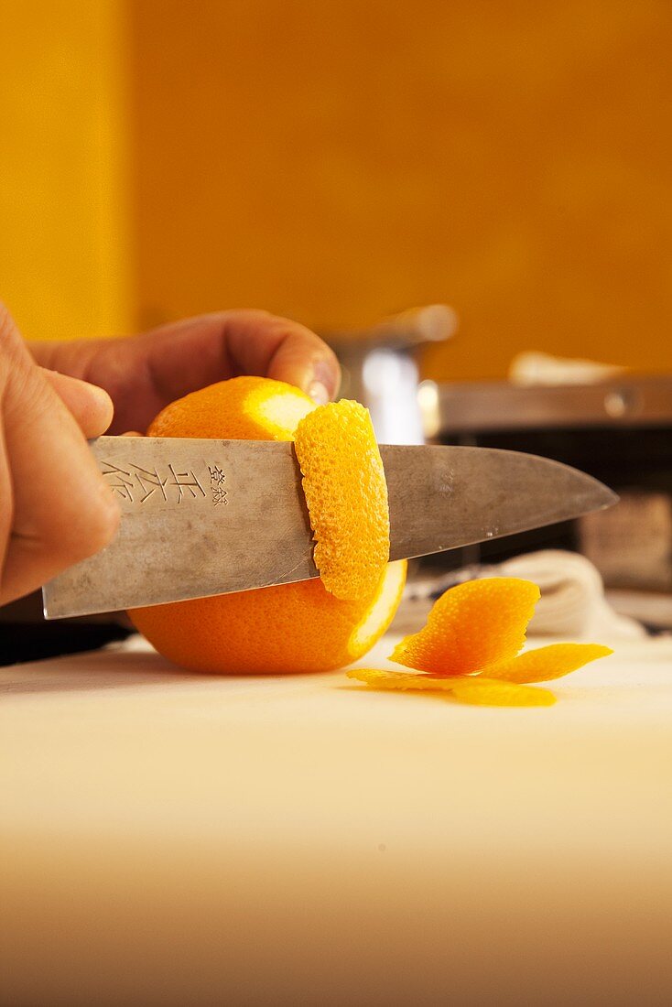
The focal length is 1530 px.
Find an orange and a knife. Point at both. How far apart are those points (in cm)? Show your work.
Orange: at (264, 611), depth ≈ 41.2 cm
Knife: at (268, 514), depth ≈ 41.3 cm
Difference in the image plane ≈ 2.6 cm
Depth difference = 41.3 - 41.2 = 0.1 cm
Distance = sqrt(difference in the image plane^2 + depth difference^2) = sqrt(2.6^2 + 0.1^2) = 2.6 cm
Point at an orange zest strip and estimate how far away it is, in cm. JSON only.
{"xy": [454, 686], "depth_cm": 39.0}
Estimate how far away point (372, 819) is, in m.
0.303
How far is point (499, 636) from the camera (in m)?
0.414
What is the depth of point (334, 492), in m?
0.407
